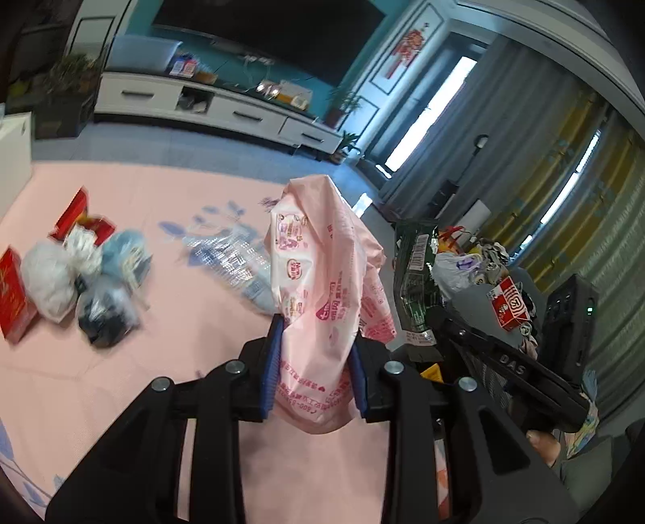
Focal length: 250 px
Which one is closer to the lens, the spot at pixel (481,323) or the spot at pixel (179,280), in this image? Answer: the spot at pixel (179,280)
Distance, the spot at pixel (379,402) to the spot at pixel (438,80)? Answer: approx. 3.24 metres
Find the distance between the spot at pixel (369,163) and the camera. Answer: approx. 2.69 metres
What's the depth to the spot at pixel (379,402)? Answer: approx. 0.07 metres
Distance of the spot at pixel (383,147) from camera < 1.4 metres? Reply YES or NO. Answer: NO
